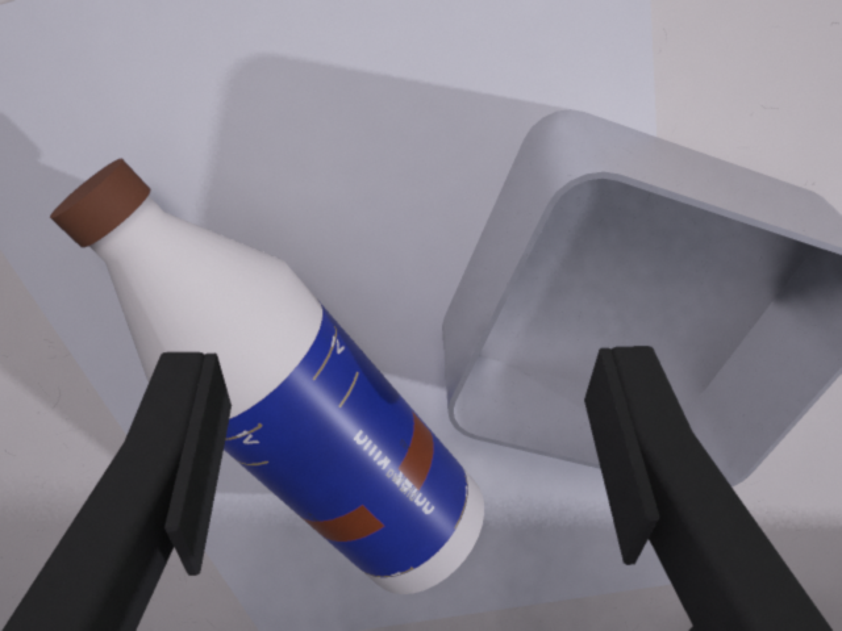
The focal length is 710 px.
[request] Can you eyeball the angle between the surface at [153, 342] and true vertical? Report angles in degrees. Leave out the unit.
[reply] 59
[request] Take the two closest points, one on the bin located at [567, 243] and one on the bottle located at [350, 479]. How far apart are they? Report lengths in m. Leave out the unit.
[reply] 0.02
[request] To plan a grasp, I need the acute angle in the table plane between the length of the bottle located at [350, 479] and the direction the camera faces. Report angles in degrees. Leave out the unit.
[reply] 31
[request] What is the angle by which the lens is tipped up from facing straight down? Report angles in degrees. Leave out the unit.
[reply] 36
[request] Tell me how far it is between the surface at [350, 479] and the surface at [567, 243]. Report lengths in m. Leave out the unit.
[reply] 0.13
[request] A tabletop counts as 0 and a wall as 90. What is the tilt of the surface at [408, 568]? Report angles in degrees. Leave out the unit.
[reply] 4
